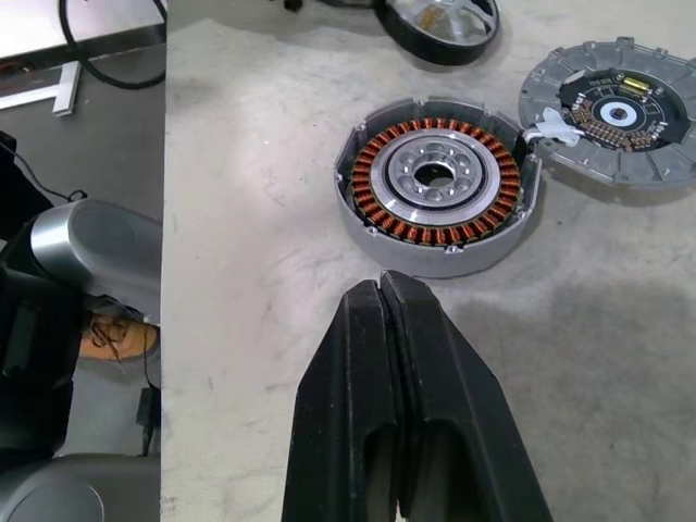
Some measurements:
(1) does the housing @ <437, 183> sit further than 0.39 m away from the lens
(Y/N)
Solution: N.
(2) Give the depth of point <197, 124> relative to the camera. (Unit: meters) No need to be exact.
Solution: Roughly 0.27 m.
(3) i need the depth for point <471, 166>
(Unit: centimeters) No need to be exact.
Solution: Roughly 20 cm.
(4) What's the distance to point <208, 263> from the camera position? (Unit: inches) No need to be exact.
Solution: Roughly 9 in.
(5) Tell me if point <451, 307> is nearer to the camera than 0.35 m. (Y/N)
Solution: Y.
